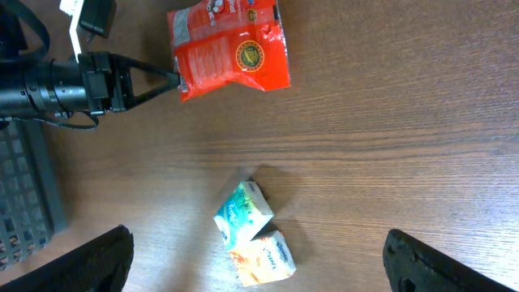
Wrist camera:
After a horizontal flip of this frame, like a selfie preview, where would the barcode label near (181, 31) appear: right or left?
Right
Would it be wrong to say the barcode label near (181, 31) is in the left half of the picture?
No
